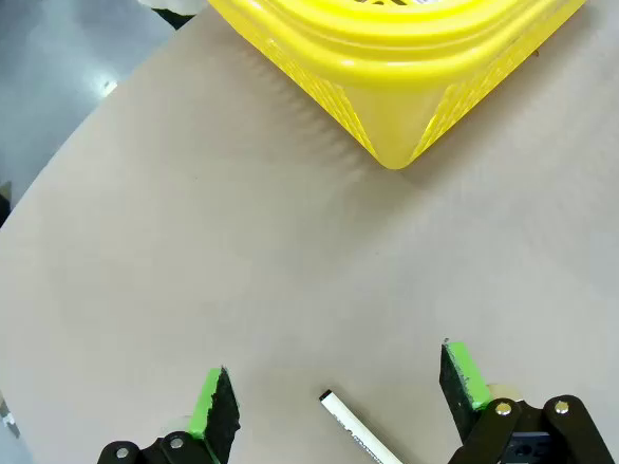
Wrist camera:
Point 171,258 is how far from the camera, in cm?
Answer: 27.0 cm
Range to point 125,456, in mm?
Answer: 81 mm
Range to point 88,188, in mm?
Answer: 297 mm
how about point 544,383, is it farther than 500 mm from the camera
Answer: no
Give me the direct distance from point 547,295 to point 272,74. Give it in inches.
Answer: 10.1 in
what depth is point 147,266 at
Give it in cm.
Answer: 27.4 cm
